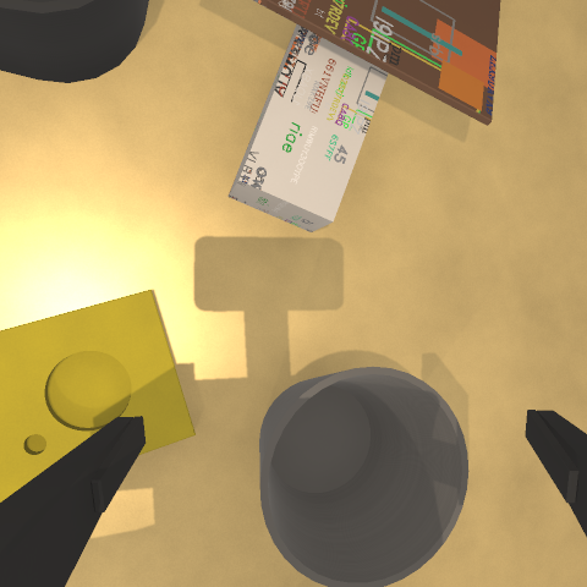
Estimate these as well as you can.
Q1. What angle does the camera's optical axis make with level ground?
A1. 77°

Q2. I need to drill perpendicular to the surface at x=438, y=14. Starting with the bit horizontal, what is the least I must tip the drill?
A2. 65°

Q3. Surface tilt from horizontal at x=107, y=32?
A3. 90°

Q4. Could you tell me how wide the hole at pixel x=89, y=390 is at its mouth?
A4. 4 cm

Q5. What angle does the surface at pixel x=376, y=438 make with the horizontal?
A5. 78°

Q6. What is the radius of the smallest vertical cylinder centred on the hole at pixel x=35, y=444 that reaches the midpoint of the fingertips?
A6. 10 cm

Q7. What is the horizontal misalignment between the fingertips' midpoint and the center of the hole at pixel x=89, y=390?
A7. 7 cm

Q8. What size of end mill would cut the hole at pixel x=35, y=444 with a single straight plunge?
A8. 1 cm

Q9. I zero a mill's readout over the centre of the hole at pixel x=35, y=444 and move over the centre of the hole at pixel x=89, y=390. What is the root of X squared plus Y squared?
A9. 3 cm

